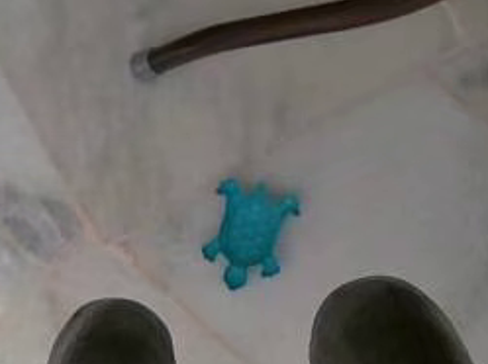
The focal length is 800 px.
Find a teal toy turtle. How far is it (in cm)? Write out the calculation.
Location: (249, 230)
Edge pixels: (237, 288), (262, 185)
Apparent size = sqrt((262 - 237)**2 + (288 - 185)**2) = 106 px
True size ~ 8.5 cm
Depth = focal length * true size / apparent size = 800 * 8.5 / 106 = 64.2 cm
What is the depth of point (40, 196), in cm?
65.6
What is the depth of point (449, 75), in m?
0.635
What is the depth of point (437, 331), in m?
0.087
